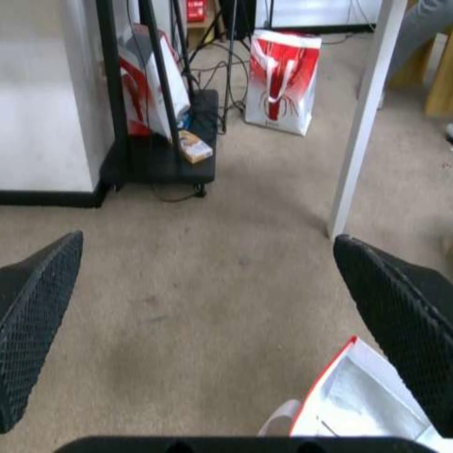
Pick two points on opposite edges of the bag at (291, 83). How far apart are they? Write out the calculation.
Real size ≈ 27.7 cm
Opposite edges: (249, 78), (314, 86)
Size in pixels = √((314 − 249)² + (86 − 78)²) = 65 px
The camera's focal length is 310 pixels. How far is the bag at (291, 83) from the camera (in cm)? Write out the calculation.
Depth = focal length × real size / size in pixels = 310 × 27.7 / 65 = 132.1 cm
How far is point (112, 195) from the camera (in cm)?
112.1
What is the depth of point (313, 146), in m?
1.307
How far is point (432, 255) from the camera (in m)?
0.867
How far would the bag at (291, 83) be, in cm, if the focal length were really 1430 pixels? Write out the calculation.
Depth = focal length × real size / size in pixels = 1430 × 27.7 / 65 = 609.4 cm
